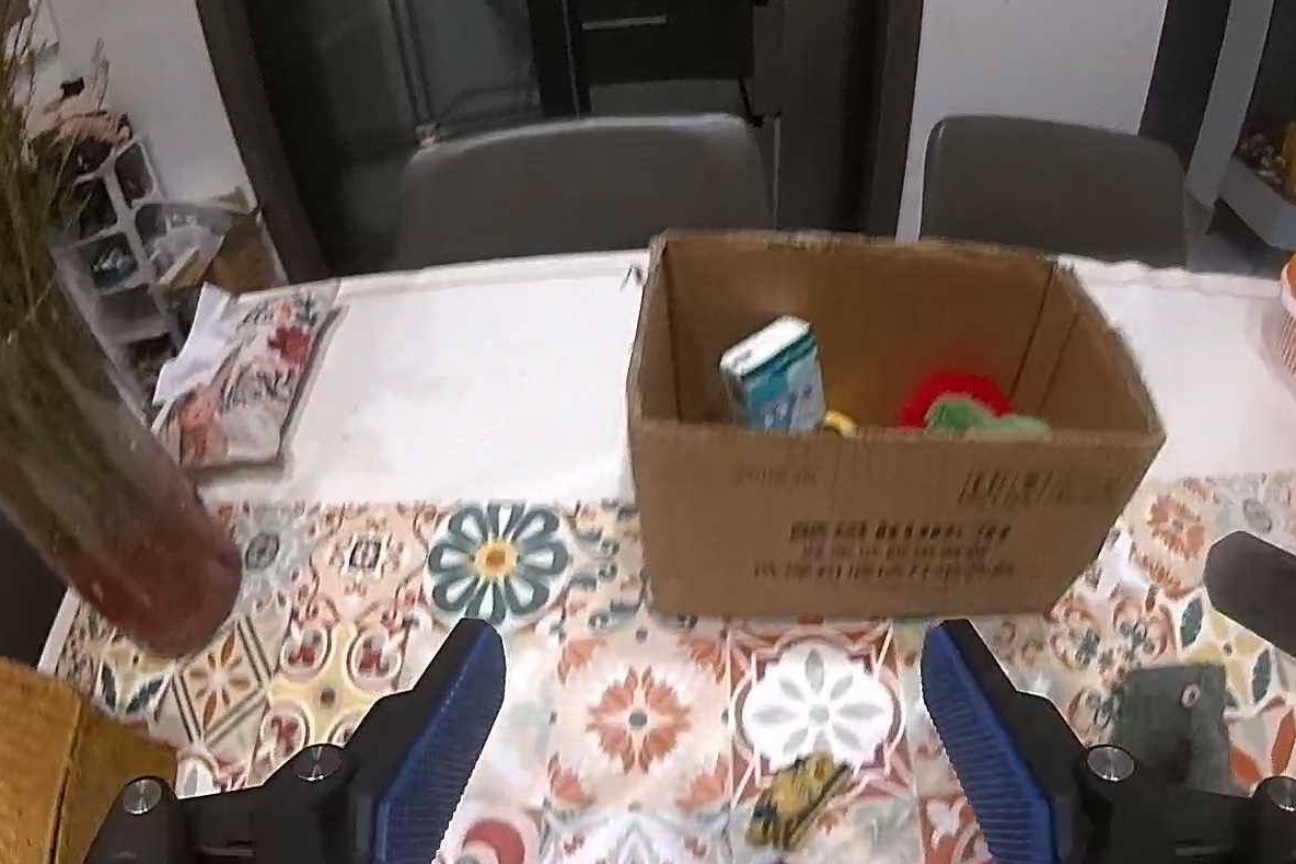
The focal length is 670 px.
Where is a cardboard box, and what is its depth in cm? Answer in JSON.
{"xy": [886, 520], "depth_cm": 28.3}
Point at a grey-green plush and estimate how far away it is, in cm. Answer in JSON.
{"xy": [1176, 723], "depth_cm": 27.1}
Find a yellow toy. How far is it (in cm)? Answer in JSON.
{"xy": [798, 799], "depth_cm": 27.2}
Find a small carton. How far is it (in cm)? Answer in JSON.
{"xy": [773, 375], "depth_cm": 36.0}
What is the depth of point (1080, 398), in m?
0.32
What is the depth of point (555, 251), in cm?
63.2
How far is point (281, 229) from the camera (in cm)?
140.6
